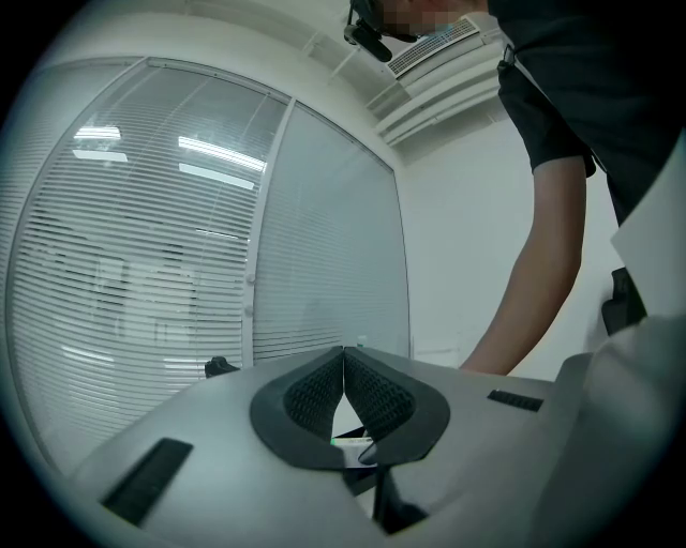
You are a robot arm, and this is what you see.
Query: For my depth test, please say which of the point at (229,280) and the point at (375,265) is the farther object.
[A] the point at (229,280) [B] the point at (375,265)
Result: [B] the point at (375,265)
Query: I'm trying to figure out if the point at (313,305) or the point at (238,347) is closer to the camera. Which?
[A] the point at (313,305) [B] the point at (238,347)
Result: [B] the point at (238,347)
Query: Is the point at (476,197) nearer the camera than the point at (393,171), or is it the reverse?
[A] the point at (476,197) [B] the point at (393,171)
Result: [A] the point at (476,197)
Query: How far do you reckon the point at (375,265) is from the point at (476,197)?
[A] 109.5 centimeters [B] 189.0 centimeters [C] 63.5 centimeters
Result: [A] 109.5 centimeters
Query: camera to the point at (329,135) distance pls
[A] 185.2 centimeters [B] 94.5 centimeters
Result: [B] 94.5 centimeters
